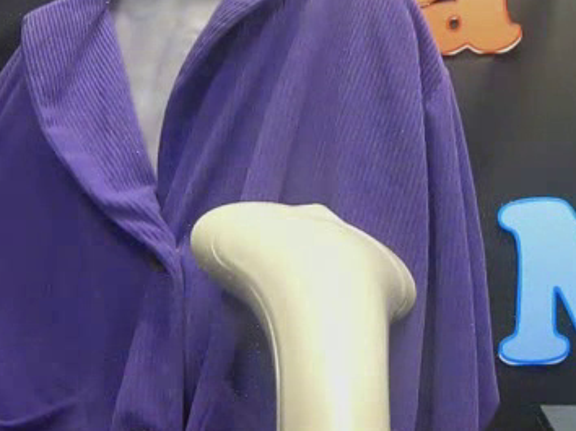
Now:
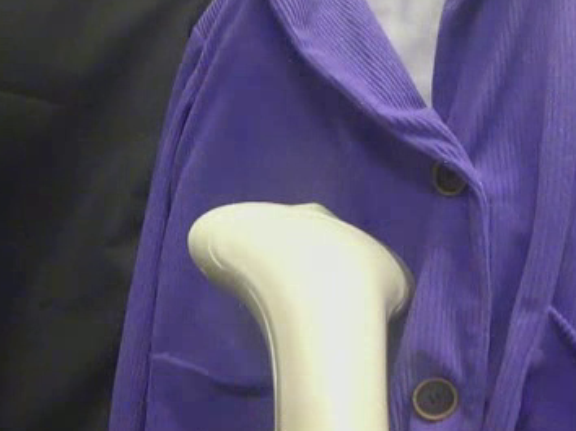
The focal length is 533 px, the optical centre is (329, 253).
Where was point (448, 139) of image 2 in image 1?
[153, 219]
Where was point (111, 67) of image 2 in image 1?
out of view
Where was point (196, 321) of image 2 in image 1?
out of view
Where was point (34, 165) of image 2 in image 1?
out of view
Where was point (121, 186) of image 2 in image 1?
out of view
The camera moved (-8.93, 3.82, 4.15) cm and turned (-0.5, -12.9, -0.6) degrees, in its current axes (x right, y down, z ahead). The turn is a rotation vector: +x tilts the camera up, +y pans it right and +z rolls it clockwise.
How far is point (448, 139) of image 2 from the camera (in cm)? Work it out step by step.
Same point in image 1: (153, 219)
Lens distortion: too large to triangulate
Depth: about 24.9 cm
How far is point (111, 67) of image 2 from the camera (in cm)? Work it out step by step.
Same point in image 1: out of view, so can't triangulate
Depth: about 89.8 cm
